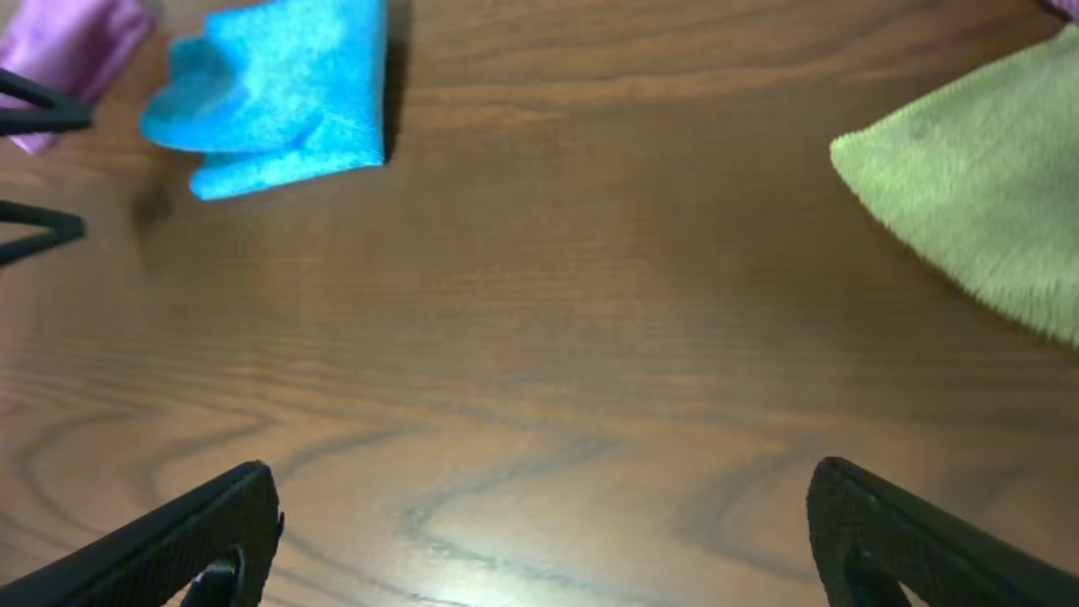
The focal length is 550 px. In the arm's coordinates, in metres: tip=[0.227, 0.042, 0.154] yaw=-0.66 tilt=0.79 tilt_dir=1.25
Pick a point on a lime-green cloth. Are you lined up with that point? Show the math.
Lime-green cloth: at (961, 169)
Where the gripper would land if lowered straight down: (651, 485)
Gap right in the image: about 0.135 m
Gap up in the image: about 0.123 m
Image right, in the arm's axes = (cos(yaw), sin(yaw)) = (cos(-0.66), sin(-0.66)) = (0.790, -0.613)
Image up, in the arm's axes = (-sin(yaw), cos(yaw)) = (0.613, 0.790)
Move = gap right * image right + gap up * image up = 0.135 * (0.790, -0.613) + 0.123 * (0.613, 0.790) = (0.182, 0.014) m
New position = tip + move = (0.227, 0.042) + (0.182, 0.014) = (0.409, 0.056) m
Distance to move = sqrt(0.182^2 + 0.014^2) = 0.183 m
Lined up (within 0.02 m)? 0.183 >= 0.02, so no
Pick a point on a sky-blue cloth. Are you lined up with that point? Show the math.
Sky-blue cloth: at (267, 103)
Where the gripper would land if lowered straight down: (651, 485)
Gap right in the image: about -0.212 m
Gap up in the image: about 0.216 m
Image right, in the arm's axes = (cos(yaw), sin(yaw)) = (cos(-0.66), sin(-0.66)) = (0.790, -0.613)
Image up, in the arm's axes = (-sin(yaw), cos(yaw)) = (0.613, 0.790)
Move = gap right * image right + gap up * image up = -0.212 * (0.790, -0.613) + 0.216 * (0.613, 0.790) = (-0.035, 0.301) m
New position = tip + move = (0.227, 0.042) + (-0.035, 0.301) = (0.192, 0.343) m
Distance to move = sqrt((-0.035)^2 + 0.301^2) = 0.303 m
Lined up (within 0.02 m)? 0.303 >= 0.02, so no
